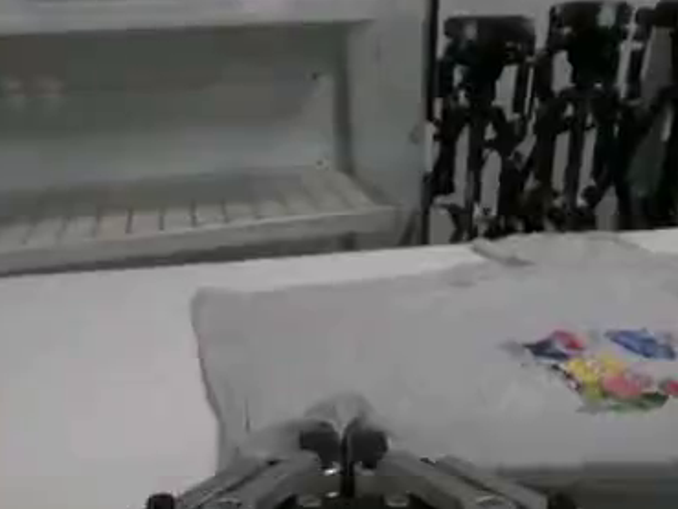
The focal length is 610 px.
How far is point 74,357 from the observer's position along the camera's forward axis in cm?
52.1

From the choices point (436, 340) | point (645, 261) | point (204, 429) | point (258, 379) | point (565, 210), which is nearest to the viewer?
point (204, 429)

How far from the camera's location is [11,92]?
1243mm

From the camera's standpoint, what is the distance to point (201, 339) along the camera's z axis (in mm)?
548

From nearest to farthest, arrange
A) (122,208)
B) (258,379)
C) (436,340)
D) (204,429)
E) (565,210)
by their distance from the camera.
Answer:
1. (204,429)
2. (258,379)
3. (436,340)
4. (122,208)
5. (565,210)

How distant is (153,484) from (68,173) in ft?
3.648

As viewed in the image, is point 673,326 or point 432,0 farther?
point 432,0

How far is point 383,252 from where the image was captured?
2.499 ft

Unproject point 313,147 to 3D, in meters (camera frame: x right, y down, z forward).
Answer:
(-0.063, -0.250, 1.455)

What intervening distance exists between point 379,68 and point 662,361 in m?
0.830

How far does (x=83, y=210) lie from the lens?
1172mm

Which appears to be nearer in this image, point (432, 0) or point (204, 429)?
point (204, 429)

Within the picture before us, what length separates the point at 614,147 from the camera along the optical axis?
149.7 cm

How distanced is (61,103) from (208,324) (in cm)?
93.0

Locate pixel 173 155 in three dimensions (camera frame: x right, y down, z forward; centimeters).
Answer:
(-37.7, -22.4, 137.4)

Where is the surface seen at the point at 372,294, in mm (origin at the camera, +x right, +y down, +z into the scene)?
(34, 43, 639)

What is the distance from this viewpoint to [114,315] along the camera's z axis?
60.1cm

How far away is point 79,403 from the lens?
45.5 cm

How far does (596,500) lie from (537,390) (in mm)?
116

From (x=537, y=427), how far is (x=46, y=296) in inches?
20.31

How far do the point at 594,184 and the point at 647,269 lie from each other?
35.89 inches

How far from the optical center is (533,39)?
1138 mm

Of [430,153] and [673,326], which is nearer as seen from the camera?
[673,326]
